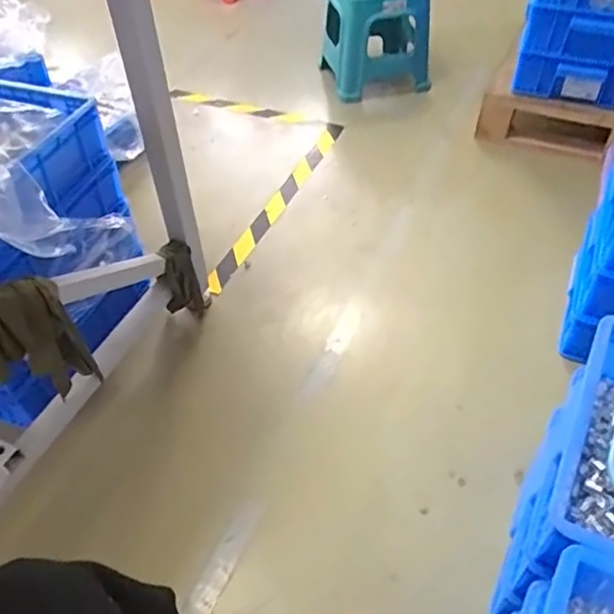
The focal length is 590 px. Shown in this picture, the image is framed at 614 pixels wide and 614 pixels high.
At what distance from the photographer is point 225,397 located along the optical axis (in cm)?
101.7

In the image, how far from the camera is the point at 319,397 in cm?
104.2

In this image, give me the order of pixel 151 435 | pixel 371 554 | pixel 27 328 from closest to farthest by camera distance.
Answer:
1. pixel 27 328
2. pixel 371 554
3. pixel 151 435

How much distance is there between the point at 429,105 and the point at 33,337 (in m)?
1.34

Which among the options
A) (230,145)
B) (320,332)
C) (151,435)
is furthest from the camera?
(230,145)

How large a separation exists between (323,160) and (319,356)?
612 millimetres

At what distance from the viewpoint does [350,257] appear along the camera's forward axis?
125.7cm

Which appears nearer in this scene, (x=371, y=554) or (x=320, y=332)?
(x=371, y=554)

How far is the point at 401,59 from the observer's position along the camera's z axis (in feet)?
5.59

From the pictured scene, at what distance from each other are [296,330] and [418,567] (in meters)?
0.47

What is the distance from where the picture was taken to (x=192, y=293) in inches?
42.67

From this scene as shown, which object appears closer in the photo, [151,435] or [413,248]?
[151,435]

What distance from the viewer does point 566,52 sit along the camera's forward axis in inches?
55.08

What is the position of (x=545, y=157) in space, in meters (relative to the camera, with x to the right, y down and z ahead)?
(0.599, -0.378, 1.509)

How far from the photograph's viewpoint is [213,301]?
46.72 inches

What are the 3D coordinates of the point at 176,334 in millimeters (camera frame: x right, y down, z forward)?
(-254, 54, 1125)

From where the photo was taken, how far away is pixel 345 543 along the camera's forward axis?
2.871ft

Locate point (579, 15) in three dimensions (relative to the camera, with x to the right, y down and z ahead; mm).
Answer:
(604, -647, 1336)

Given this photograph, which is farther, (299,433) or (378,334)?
(378,334)

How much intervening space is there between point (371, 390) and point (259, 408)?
20.2cm

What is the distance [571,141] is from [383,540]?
1.13 metres

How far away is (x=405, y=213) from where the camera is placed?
4.426 feet

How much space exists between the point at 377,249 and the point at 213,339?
16.28 inches
